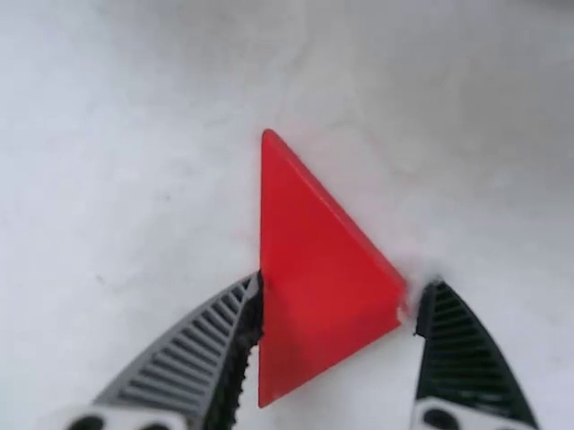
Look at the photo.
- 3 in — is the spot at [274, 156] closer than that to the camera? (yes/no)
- no
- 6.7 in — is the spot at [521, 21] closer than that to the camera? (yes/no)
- yes
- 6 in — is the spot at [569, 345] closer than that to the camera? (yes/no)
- yes
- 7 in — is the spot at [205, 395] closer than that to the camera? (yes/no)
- yes
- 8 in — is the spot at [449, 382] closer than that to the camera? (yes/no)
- yes
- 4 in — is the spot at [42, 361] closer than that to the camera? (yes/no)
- no
